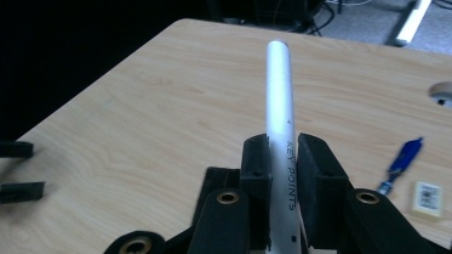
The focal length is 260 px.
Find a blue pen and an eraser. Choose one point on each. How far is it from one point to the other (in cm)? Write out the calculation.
Blue pen: at (412, 146), depth ≈ 27.3 cm
Eraser: at (427, 201), depth ≈ 23.2 cm
Difference across the image ≈ 5.0 cm
Depth difference = 27.3 − 23.2 = 4.1 cm
Straight-line distance = √(difference across the image² + depth difference²) = √(5.0² + 4.1²) = 6.5 cm
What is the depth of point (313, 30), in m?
1.60
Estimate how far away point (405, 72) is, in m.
0.36
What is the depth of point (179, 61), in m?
0.48
